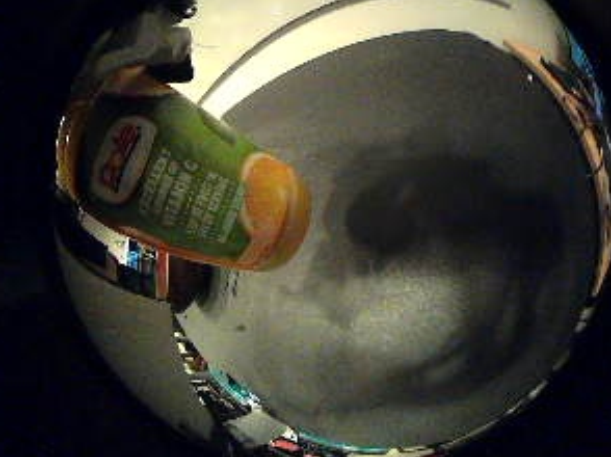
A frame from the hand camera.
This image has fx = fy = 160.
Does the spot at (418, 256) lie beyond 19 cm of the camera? Nope.
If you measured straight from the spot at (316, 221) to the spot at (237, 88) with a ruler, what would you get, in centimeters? Approximately 74.4 cm.
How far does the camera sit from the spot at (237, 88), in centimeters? Approximately 49.9 cm.
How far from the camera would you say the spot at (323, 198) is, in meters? Approximately 0.198 m.
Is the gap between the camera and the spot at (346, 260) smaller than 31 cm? Yep.
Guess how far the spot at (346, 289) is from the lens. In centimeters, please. Approximately 16.2 cm.
